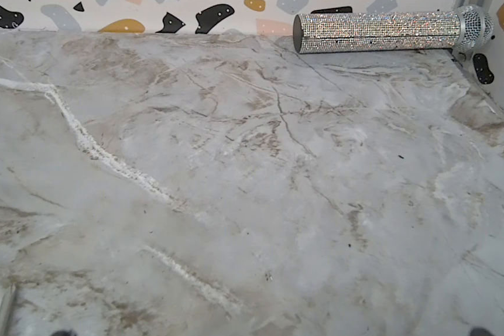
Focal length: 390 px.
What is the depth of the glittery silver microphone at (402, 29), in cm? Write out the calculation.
True span: about 22.7 cm
Opposite edges: (293, 29), (492, 29)
Apparent span = 492 - 293 = 199 px
Depth = focal length * true span / apparent span = 390 * 22.7 / 199 = 44.5 cm
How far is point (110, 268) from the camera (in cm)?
22.1
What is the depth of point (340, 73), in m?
0.400
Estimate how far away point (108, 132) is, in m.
0.309
